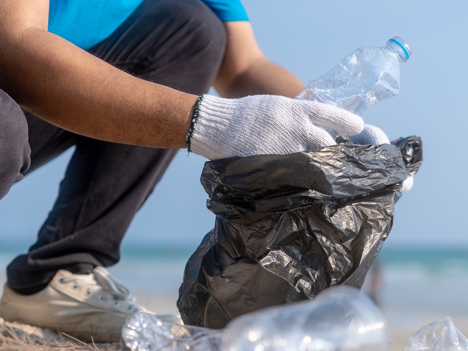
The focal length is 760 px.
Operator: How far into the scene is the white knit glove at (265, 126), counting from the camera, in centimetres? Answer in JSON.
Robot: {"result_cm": 82.6}
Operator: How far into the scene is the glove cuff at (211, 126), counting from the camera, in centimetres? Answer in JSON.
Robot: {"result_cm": 83.3}
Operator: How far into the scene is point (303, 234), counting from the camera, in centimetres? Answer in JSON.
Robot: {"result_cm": 84.9}
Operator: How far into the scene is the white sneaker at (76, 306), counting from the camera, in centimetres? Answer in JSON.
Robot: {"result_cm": 109.0}
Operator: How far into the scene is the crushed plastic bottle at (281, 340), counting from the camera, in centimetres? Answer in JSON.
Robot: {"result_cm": 63.8}
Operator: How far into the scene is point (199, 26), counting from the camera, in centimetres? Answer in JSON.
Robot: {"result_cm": 120.2}
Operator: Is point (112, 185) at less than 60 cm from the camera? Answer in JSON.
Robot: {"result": false}
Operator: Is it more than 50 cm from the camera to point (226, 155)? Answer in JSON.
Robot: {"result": true}
